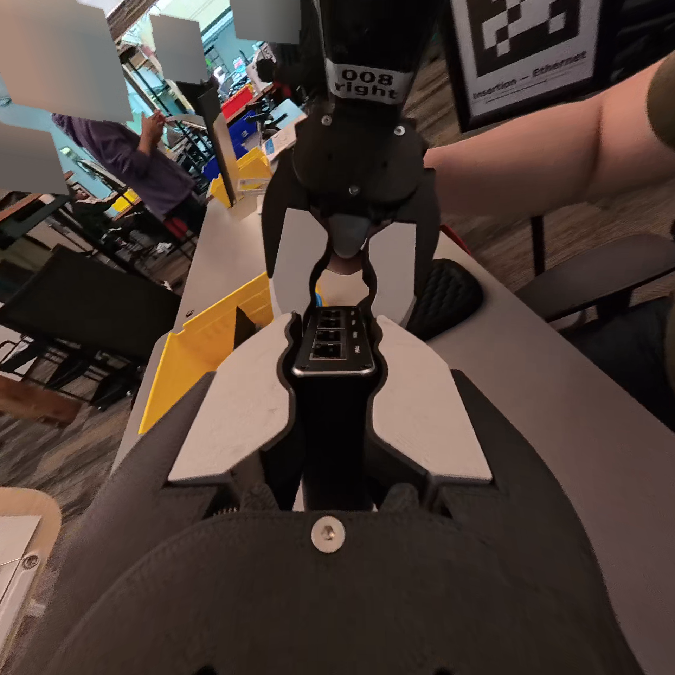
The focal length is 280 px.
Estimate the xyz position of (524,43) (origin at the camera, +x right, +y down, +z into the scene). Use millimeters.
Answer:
(320, -503, 484)

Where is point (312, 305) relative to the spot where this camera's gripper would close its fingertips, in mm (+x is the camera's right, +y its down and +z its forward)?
(-13, -9, 13)

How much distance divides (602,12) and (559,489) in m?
0.722

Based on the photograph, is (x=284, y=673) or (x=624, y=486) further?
(x=624, y=486)

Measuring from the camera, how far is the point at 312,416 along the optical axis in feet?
0.311

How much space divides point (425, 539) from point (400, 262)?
13.2cm

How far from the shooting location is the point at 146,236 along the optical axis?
14.000 ft

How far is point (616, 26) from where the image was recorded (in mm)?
429

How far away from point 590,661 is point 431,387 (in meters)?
0.056

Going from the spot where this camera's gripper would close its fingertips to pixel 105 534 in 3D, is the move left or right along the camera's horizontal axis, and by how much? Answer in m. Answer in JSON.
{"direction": "left", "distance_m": 0.043}

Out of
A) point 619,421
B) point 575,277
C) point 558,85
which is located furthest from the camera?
point 558,85

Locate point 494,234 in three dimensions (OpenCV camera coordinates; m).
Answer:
(0.767, -0.503, 1.381)

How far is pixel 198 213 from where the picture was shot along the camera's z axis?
5.732ft

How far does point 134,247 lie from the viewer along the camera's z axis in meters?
4.329

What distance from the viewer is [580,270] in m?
0.447

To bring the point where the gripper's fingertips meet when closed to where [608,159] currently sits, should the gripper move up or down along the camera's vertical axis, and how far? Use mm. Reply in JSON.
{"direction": "up", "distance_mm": 159}

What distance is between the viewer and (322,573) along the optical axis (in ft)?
0.149

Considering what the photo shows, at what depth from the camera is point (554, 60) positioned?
1.595 ft

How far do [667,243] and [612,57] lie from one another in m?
0.317

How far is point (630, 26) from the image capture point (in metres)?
1.187

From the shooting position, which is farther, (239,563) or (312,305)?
(312,305)

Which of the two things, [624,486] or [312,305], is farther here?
[624,486]

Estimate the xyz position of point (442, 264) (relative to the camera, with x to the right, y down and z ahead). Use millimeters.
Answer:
(156, -108, 420)

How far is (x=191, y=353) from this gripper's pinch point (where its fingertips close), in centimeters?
50.2

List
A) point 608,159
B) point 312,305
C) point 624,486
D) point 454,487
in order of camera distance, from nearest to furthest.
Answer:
point 454,487, point 312,305, point 624,486, point 608,159

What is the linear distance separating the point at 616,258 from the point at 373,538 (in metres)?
0.590

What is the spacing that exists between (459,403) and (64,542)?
8.101ft
